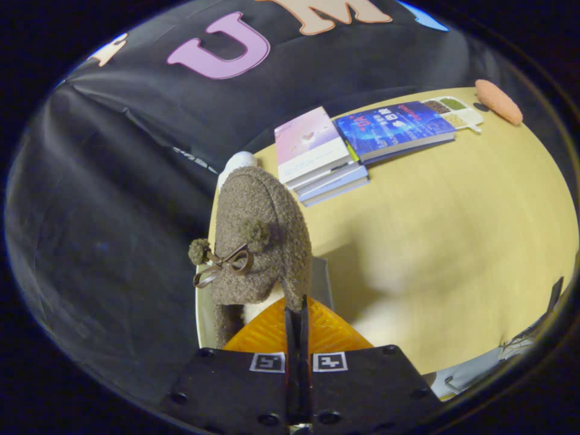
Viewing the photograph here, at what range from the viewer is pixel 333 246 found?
15.51 inches

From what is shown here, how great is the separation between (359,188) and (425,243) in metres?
0.20

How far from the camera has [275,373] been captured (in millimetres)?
53

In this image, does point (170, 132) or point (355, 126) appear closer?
point (355, 126)

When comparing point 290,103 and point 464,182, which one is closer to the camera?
point 464,182

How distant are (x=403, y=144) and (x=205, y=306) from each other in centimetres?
53.1

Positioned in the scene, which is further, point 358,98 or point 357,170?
point 358,98

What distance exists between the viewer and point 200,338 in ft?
0.84

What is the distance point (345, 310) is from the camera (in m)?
0.33

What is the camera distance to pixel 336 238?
1.307 feet

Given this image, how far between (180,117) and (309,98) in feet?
1.64

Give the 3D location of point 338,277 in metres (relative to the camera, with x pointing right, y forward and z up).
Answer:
(0.094, 0.361, -0.133)

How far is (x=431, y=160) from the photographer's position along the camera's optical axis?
34.1 centimetres

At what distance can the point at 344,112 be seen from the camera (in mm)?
653

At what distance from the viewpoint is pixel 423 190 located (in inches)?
13.06

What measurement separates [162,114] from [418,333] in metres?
1.06

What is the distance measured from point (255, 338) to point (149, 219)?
69.6 centimetres

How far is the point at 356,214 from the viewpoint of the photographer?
39.3 centimetres

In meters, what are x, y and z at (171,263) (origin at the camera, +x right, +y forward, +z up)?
(-0.434, 0.614, -0.187)

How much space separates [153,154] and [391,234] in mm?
860

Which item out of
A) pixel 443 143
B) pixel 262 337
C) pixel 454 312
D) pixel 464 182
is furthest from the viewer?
pixel 443 143

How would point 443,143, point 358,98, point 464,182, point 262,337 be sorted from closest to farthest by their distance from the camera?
point 262,337, point 464,182, point 443,143, point 358,98

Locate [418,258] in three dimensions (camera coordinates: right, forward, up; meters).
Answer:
(0.227, 0.292, -0.081)
